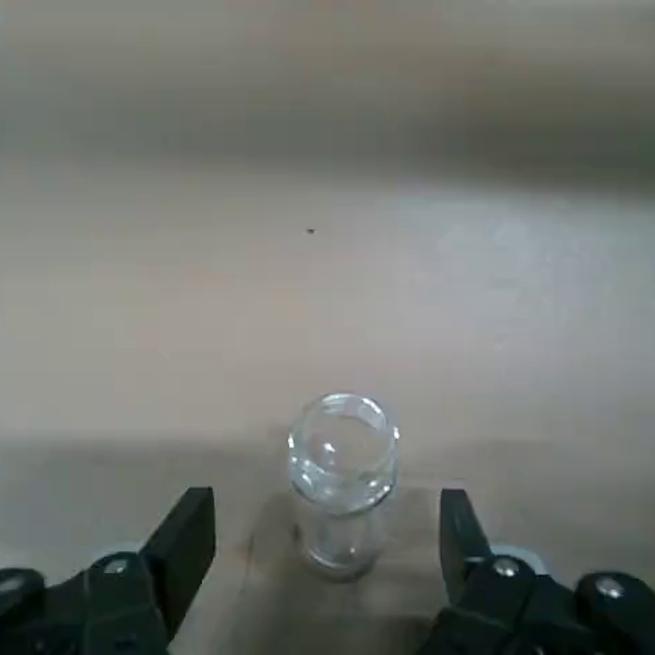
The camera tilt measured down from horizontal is 55°.
